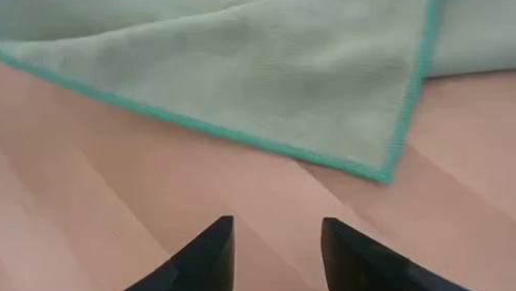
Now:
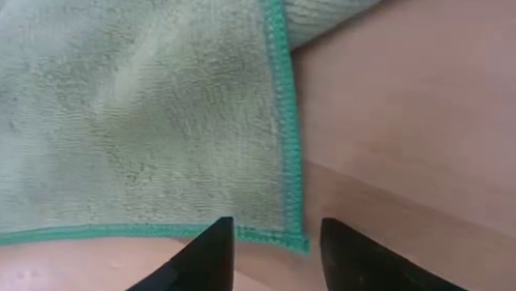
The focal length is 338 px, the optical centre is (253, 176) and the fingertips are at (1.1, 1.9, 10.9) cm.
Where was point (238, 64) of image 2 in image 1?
[393, 71]
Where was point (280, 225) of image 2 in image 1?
[376, 167]
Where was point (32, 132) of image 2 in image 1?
[245, 61]
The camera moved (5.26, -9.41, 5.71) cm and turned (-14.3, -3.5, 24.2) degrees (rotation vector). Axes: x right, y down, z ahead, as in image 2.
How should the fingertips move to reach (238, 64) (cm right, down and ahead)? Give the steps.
Same point in image 1: (393, 71)
Lens distortion: small
Without the rotation = (393, 71) rotated by (14.3, 3.5, -24.2) degrees = (355, -98)
Disparity in y = -98 - 64 = -162 px
Pixels from centre = -98 - 176 = -274 px
Depth = (focal length * move down - pixels from centre * move ahead) / disparity = (338 * (-9.41) - (-274) * 5.71) / (-162) = (-3180.58 - (-1564.54)) / (-162) = -1616.04 / (-162) = 10.0 cm
Right of the camera = (x - centre x) * depth / focal length = (238 - 253) * 10.0 / 338 = -0.4 cm
Down from the camera = (y - centre y) * depth / focal length = (64 - 176) * 10.0 / 338 = -3.3 cm
From the fingertips = (right, down, depth) - fingertips = (-0.4, -3.3, 10.0) - (1.1, 1.9, 10.9) = (-1.5, -5.2, -0.9) cm
Between the fingers? no
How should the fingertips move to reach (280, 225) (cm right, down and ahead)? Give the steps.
Same point in image 1: (376, 167)
Lens distortion: small
Without the rotation = (376, 167) rotated by (14.3, 3.5, -24.2) degrees = (373, 22)
Disparity in y = 22 - 225 = -203 px
Pixels from centre = 22 - 176 = -154 px
Depth = (focal length * move down - pixels from centre * move ahead) / disparity = (338 * (-9.41) - (-154) * 5.71) / (-203) = (-3180.58 - (-879.34)) / (-203) = -2301.24 / (-203) = 11.3 cm
Right of the camera = (x - centre x) * depth / focal length = (280 - 253) * 11.3 / 338 = 0.9 cm
Down from the camera = (y - centre y) * depth / focal length = (225 - 176) * 11.3 / 338 = 1.6 cm
From the fingertips = (right, down, depth) - fingertips = (0.9, 1.6, 11.3) - (1.1, 1.9, 10.9) = (-0.2, -0.3, 0.4) cm
Between the fingers? yes
